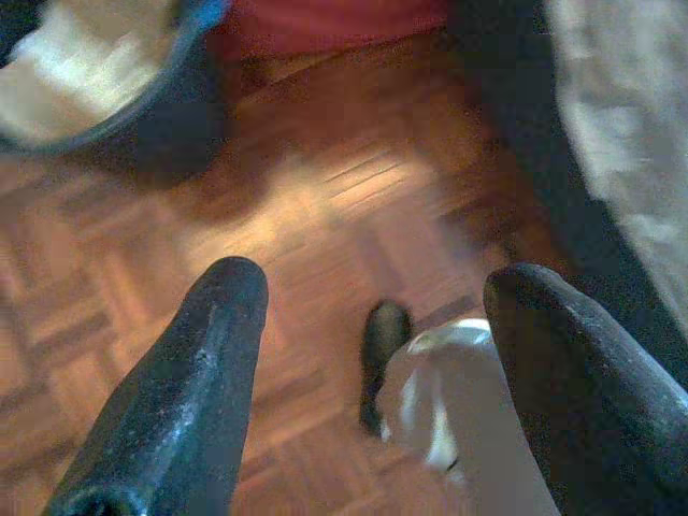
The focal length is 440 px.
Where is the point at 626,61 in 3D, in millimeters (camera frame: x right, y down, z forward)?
(248, -173, 377)

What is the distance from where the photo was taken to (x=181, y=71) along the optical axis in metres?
0.376

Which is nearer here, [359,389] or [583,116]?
[583,116]

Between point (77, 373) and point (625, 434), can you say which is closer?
point (625, 434)

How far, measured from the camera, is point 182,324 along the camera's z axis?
7.0 centimetres

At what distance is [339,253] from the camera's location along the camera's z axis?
656 millimetres

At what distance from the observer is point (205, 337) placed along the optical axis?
0.223 ft

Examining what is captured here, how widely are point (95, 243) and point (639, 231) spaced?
2.382 ft

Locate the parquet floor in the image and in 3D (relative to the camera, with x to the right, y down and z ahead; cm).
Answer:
(324, 194), at (-3.2, -9.8, 66.3)

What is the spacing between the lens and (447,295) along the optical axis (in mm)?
649

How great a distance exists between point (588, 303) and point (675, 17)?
0.371m

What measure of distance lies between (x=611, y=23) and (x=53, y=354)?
0.814 m

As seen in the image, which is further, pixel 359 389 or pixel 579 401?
pixel 359 389

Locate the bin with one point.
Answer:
(152, 113)

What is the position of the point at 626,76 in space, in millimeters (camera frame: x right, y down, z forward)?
(253, -163, 385)

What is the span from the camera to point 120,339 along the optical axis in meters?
0.658

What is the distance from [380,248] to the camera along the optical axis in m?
0.655

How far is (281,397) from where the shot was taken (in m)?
0.646

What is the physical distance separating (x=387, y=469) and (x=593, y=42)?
0.589 metres
